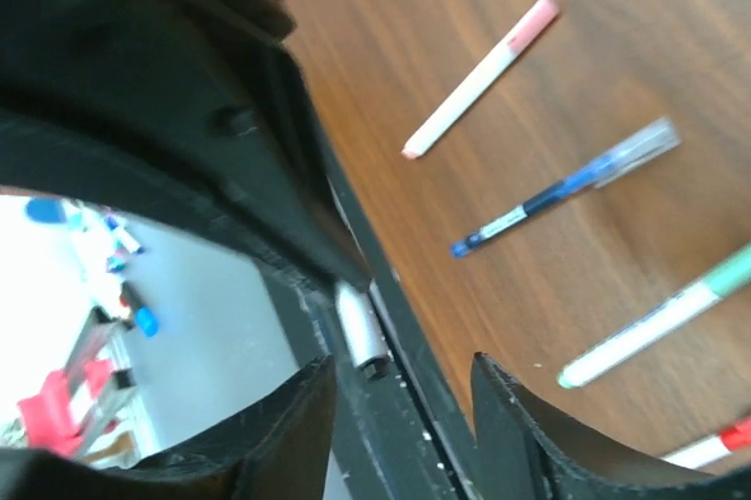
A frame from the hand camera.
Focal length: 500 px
A tray lid slides in from the camera's right side. Which is hidden last: the pink-capped pen @ (x=545, y=12) or the blue pen @ (x=658, y=137)? Format: JSON
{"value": "the pink-capped pen"}
An instruction says 'move ___ from the blue pen @ (x=658, y=137) to reach the pink-capped pen @ (x=545, y=12)' in the camera's view. Which word would make it wrong, left or right? Format: JSON
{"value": "right"}
A curtain is raised over the photo from its bottom edge. Which of the pink-capped pen @ (x=545, y=12) or the blue pen @ (x=658, y=137) gets covered first? Format: JSON
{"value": "the blue pen"}
